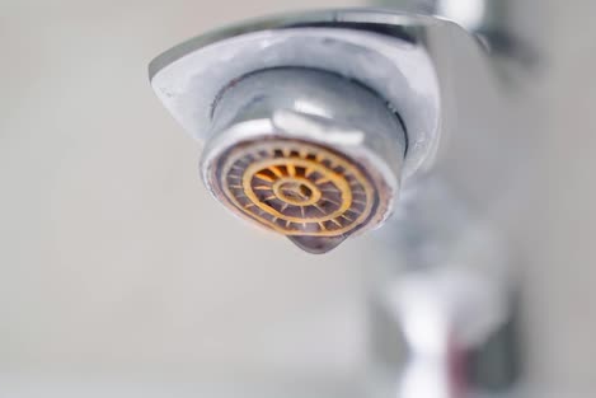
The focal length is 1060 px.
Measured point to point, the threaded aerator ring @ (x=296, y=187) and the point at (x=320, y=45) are 0.7 inches apart.
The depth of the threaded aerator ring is 5.2 inches.
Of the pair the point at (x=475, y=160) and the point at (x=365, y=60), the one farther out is the point at (x=475, y=160).
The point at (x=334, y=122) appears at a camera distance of 4.9 inches.
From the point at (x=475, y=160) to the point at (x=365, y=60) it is 2.1 inches.
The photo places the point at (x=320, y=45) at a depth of 5.0 inches.
